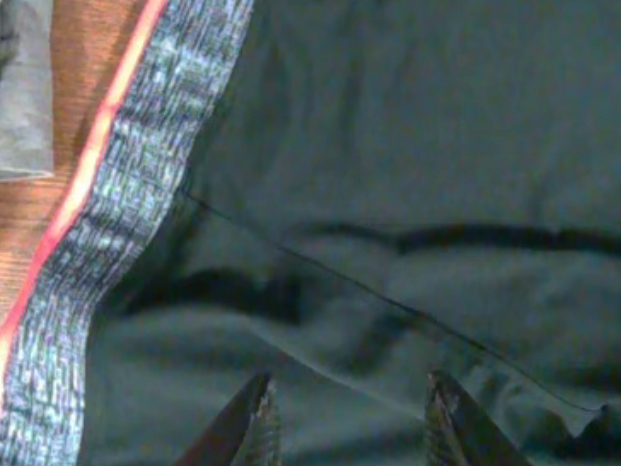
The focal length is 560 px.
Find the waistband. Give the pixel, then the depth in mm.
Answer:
(133, 190), 258 mm

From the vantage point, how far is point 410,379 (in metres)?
0.274

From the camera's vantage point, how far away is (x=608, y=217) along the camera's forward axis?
0.910 ft

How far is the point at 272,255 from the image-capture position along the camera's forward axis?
10.50 inches

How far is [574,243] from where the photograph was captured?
27.8 cm

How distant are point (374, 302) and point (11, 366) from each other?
6.63 inches

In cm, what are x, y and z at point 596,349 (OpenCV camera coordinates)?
(15.0, 6.1, 28.1)

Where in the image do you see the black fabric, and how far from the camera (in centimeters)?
(493, 154), 26.9 centimeters

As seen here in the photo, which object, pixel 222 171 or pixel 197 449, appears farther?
pixel 222 171

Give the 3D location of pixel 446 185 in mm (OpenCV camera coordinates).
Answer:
(67, -24, 269)

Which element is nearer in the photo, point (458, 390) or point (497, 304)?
point (458, 390)

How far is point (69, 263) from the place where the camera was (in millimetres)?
260

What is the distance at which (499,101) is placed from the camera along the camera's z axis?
266 mm

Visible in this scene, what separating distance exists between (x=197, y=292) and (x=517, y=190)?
0.165 meters

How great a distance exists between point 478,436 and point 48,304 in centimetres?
23.6

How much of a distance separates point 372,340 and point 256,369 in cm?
5.8

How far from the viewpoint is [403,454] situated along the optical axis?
11.10 inches

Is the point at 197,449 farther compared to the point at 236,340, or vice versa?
the point at 236,340

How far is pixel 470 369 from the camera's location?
0.909ft
